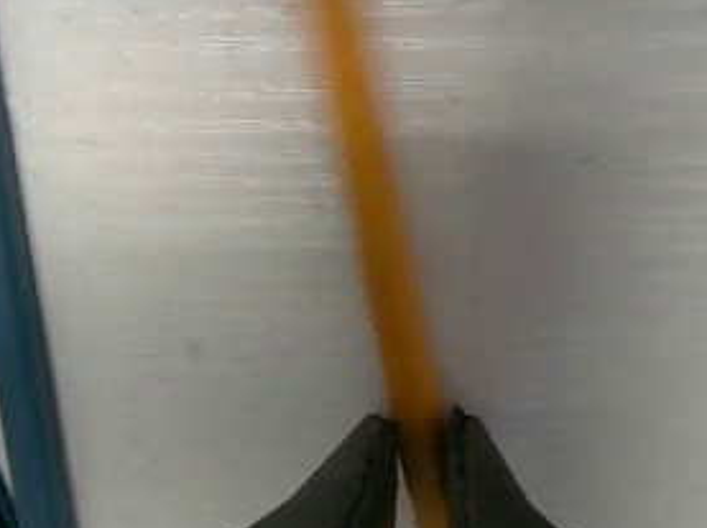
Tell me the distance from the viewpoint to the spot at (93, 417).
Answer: 15.4 cm.
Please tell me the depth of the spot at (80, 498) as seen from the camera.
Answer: 16.2 cm.
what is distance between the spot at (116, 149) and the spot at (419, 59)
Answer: 4.1 cm.
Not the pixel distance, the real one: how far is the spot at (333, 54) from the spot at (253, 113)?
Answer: 1.3 cm.
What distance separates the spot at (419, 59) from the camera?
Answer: 12.2 cm.
